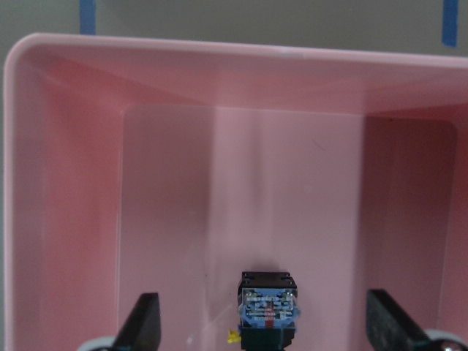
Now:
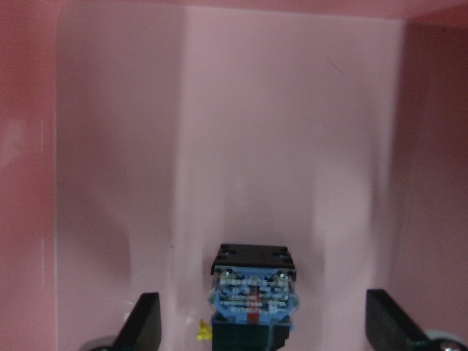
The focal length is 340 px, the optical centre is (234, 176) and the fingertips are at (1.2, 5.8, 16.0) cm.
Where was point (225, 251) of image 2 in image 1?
[247, 277]
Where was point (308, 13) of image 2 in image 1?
[298, 111]
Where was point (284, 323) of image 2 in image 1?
[291, 326]
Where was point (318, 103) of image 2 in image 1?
[307, 171]
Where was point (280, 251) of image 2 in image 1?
[285, 276]
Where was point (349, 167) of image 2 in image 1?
[332, 215]
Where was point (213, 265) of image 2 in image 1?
[240, 288]
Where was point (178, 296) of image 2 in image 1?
[211, 312]
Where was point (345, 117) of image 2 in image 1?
[327, 180]
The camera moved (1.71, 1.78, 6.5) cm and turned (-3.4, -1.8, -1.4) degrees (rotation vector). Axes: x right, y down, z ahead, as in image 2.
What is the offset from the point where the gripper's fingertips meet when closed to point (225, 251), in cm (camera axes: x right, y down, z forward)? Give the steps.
Same point in image 1: (247, 277)
Lens distortion: small
Corrected for the turn = (247, 277) rotated by (3.4, 1.8, 1.4) degrees = (255, 256)
Shift in x = 255 − 225 = 30 px
Pixels from centre = 255 − 234 = 21 px
Depth = (focal length × move right − pixels from centre × move ahead) / shift = (340 × 1.71 − 21 × 6.5) / 30 = (581.4 − 136.5) / 30 = 444.9 / 30 = 14.8 cm
Right of the camera = (x − centre x) × depth / focal length = (225 − 234) × 14.8 / 340 = -0.4 cm
Down from the camera = (y − centre y) × depth / focal length = (251 − 176) × 14.8 / 340 = 3.3 cm
Offset = (right, down, depth) − fingertips = (-0.4, 3.3, 14.8) − (1.2, 5.8, 16.0) = (-1.6, -2.5, -1.2) cm
Between the fingers? no
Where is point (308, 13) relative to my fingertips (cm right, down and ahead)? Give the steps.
Same point in image 1: (298, 111)
Lens distortion: small
Corrected for the turn = (298, 111) rotated by (3.4, 1.8, 1.4) degrees = (312, 91)
Shift in y = 91 − 13 = 78 px
Pixels from centre = 91 − 176 = -85 px
Depth = (focal length × move down − pixels from centre × move ahead) / shift = (340 × 1.78 − (-85) × 6.5) / 78 = (605.2 − (-552.5)) / 78 = 1157.7 / 78 = 14.8 cm
Right of the camera = (x − centre x) × depth / focal length = (308 − 234) × 14.8 / 340 = 3.2 cm
Down from the camera = (y − centre y) × depth / focal length = (13 − 176) × 14.8 / 340 = -7.1 cm
Offset = (right, down, depth) − fingertips = (3.2, -7.1, 14.8) − (1.2, 5.8, 16.0) = (2.0, -12.9, -1.2) cm
Between the fingers? no
